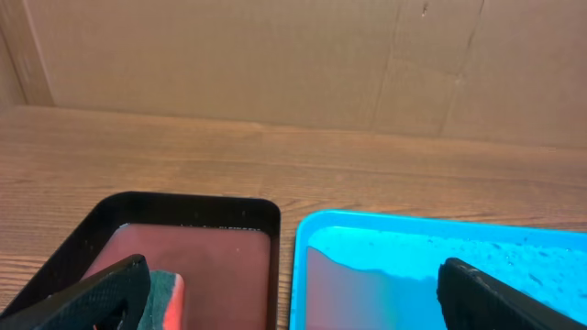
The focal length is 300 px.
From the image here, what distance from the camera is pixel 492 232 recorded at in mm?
360

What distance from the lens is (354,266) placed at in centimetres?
31.0

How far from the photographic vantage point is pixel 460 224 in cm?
36.2

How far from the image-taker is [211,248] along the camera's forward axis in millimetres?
313

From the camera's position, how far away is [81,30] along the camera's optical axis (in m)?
0.55

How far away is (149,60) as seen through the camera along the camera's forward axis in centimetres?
57.6

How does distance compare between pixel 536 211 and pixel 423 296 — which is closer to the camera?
pixel 423 296

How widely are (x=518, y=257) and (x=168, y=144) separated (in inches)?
20.62

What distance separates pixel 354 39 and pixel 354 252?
39.9cm

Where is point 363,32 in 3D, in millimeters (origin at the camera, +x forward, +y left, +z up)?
(543, -126, 243)

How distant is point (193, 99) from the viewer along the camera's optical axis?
61.1cm

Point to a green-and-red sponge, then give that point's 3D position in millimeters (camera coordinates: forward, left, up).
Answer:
[165, 293], at (238, 104, -103)

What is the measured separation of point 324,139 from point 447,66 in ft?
0.90

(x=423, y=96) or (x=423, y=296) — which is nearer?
(x=423, y=296)

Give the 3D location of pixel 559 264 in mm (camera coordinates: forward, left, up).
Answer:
(332, -298, -111)

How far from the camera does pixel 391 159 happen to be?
1.744 ft

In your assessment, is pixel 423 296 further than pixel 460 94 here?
No

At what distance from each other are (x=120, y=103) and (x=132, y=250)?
43.3 cm
